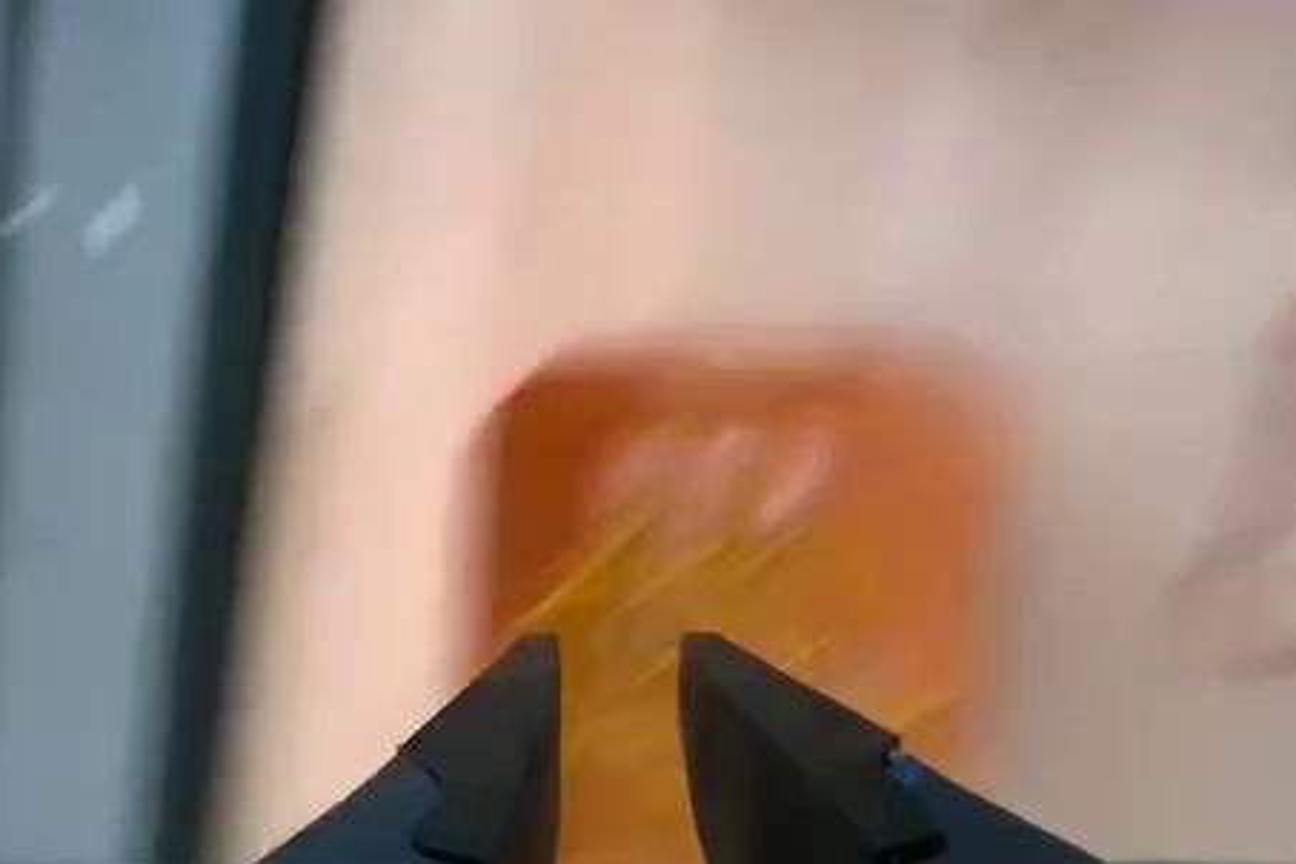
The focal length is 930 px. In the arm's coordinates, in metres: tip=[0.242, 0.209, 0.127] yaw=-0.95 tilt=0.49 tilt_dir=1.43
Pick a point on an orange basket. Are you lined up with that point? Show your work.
Orange basket: at (771, 545)
Spot straight below the gripper: (774, 592)
Offset right in the picture: about -0.001 m
Offset up in the picture: about 0.012 m
Picture right, in the arm's axes = (cos(yaw), sin(yaw)) = (cos(-0.95), sin(-0.95)) = (0.582, -0.813)
Picture up, in the arm's axes = (-sin(yaw), cos(yaw)) = (0.813, 0.582)
Move = offset right * picture right + offset up * picture up = -0.001 * (0.582, -0.813) + 0.012 * (0.813, 0.582) = (0.009, 0.008) m
Target = tip + move = (0.242, 0.209) + (0.009, 0.008) = (0.251, 0.217) m
Distance to move = sqrt(0.009^2 + 0.008^2) = 0.012 m
Lined up (within 0.02 m)? 0.012 < 0.02, so yes
